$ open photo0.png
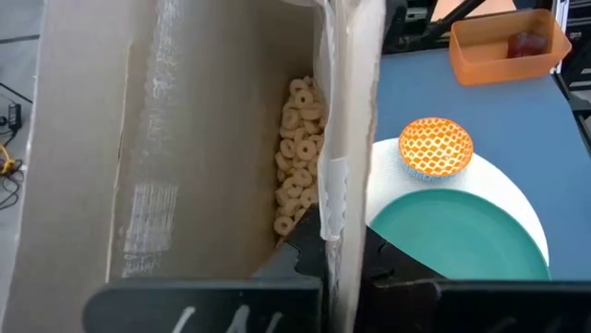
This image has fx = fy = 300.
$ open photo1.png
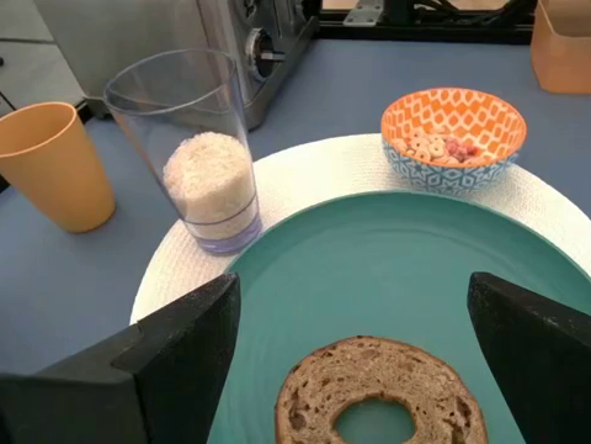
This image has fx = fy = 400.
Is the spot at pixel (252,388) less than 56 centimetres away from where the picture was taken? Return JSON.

{"estimate": true}

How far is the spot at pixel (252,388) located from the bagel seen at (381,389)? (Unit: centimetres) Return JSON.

{"estimate_cm": 8.2}

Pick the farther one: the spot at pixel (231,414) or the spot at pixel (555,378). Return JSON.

{"estimate": "spot at pixel (231,414)"}

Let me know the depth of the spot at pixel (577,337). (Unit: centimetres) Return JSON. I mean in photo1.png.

{"estimate_cm": 6.5}

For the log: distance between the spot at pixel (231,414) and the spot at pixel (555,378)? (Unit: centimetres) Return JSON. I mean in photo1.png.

{"estimate_cm": 21.0}

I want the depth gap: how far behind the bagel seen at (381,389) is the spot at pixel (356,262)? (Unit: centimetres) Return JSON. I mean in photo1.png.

{"estimate_cm": 9.1}

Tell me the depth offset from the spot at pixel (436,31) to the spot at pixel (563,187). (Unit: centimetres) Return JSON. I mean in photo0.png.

{"estimate_cm": -21.3}

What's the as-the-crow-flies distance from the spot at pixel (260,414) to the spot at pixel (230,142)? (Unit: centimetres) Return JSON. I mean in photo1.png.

{"estimate_cm": 17.8}

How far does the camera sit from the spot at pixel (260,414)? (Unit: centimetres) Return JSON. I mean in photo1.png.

{"estimate_cm": 24.1}

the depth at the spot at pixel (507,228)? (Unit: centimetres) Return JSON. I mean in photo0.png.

{"estimate_cm": 44.9}

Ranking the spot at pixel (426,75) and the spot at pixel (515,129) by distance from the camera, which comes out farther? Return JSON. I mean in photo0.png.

{"estimate": "spot at pixel (426,75)"}

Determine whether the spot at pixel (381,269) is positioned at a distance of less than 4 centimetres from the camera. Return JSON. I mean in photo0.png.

{"estimate": false}

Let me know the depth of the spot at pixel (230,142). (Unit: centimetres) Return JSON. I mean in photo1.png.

{"estimate_cm": 27.9}

